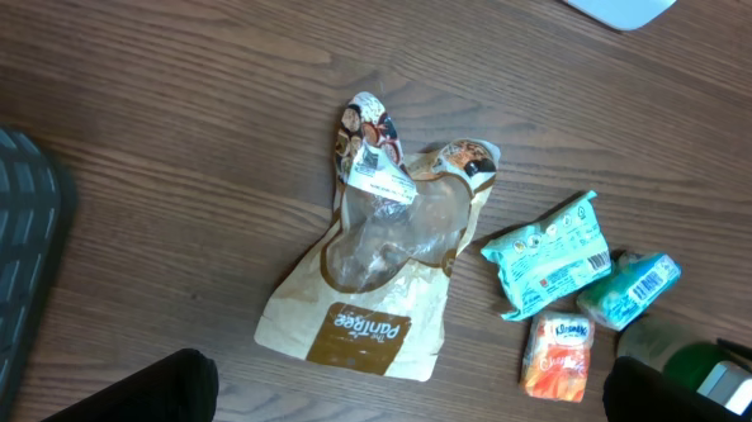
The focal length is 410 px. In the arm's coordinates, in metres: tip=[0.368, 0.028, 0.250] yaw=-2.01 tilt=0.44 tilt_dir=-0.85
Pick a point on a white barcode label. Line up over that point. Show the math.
White barcode label: at (599, 260)
Where the gripper would land: (351, 258)
Gap right in the picture ≈ 0.216 m
Gap up in the picture ≈ -0.007 m
Picture right, in the arm's axes = (cos(yaw), sin(yaw)) = (cos(-2.01), sin(-2.01)) = (-0.425, -0.905)
Picture up, in the arm's axes = (-sin(yaw), cos(yaw)) = (0.905, -0.425)
Move = gap right * picture right + gap up * picture up = 0.216 * (-0.425, -0.905) + (-0.007) * (0.905, -0.425) = (-0.098, -0.193) m
Target = tip + move = (0.368, 0.028) + (-0.098, -0.193) = (0.270, -0.165) m
Distance to move = sqrt((-0.098)^2 + (-0.193)^2) = 0.216 m
Lined up before the move (within 0.02 m)? 0.216 >= 0.02, so no
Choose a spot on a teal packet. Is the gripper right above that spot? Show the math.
Teal packet: at (551, 255)
Where the gripper would land: (351, 258)
Gap right in the picture ≈ 0.170 m
Gap up in the picture ≈ -0.001 m
Picture right, in the arm's axes = (cos(yaw), sin(yaw)) = (cos(-2.01), sin(-2.01)) = (-0.425, -0.905)
Picture up, in the arm's axes = (-sin(yaw), cos(yaw)) = (0.905, -0.425)
Move = gap right * picture right + gap up * picture up = 0.170 * (-0.425, -0.905) + (-0.001) * (0.905, -0.425) = (-0.073, -0.153) m
Target = tip + move = (0.368, 0.028) + (-0.073, -0.153) = (0.295, -0.125) m
Distance to move = sqrt((-0.073)^2 + (-0.153)^2) = 0.170 m
Lined up (within 0.02 m)? 0.170 >= 0.02, so no
